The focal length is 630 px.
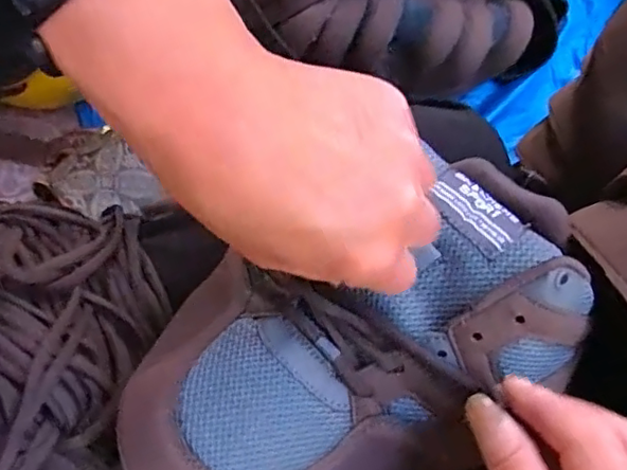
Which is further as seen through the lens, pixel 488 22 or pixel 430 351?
pixel 488 22

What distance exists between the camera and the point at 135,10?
0.157 m

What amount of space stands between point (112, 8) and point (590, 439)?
0.190m

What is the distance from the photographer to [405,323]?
0.251 meters

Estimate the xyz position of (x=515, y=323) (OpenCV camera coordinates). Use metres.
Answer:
(0.077, 0.034, 0.244)

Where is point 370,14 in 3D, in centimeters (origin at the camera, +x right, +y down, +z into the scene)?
(6.5, -25.5, 74.2)

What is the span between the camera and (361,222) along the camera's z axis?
0.620ft

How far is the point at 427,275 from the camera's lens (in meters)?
0.258

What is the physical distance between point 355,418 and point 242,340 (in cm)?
5.6

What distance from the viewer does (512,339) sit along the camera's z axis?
24.6 centimetres

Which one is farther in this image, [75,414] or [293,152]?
[75,414]

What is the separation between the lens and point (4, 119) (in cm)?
76.2

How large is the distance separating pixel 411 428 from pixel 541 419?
0.186 ft

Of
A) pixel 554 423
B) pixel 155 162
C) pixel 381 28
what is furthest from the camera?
pixel 381 28

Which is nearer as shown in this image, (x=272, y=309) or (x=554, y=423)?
(x=554, y=423)

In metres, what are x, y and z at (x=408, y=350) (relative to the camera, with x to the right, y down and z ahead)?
(0.038, 0.046, 0.250)

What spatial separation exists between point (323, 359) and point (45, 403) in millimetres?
126

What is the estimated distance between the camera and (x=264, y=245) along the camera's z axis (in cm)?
19.2

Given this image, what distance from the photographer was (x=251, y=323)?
0.255m

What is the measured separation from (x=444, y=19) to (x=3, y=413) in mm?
651

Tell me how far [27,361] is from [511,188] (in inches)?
9.32

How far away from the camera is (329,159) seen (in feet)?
0.599

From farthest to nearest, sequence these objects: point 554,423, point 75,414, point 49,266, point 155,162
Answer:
point 49,266
point 75,414
point 554,423
point 155,162
